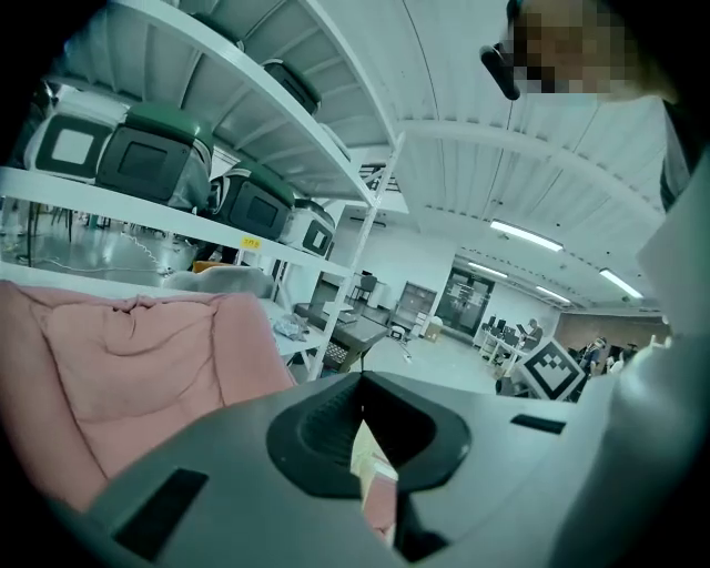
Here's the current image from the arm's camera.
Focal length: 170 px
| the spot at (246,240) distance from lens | 40 centimeters |
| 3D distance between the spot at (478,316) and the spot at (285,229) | 564 centimeters |
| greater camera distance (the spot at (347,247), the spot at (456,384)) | the spot at (347,247) |
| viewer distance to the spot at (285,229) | 69 centimeters |
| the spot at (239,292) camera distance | 96 centimeters |
